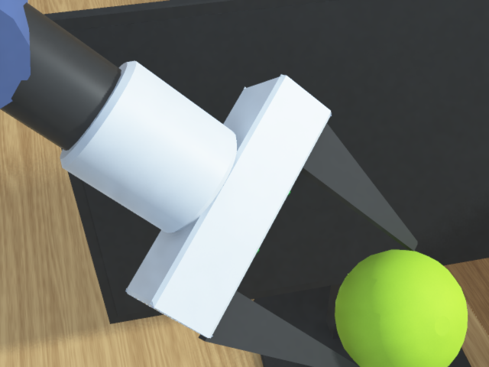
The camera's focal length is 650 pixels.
Q: The point at (151, 228) — depth?
A: About 52.9 cm
Q: The point at (468, 91) — depth?
A: About 49.5 cm
Q: The point at (305, 330) — depth?
A: About 73.4 cm
Q: The point at (242, 364) — depth?
A: About 71.5 cm
Q: The point at (298, 73) — depth?
A: About 45.0 cm
Q: The point at (335, 343) — depth?
A: About 72.1 cm
Q: Give me the direct distance from the point at (242, 364) to the point at (305, 330).
A: About 8.0 cm
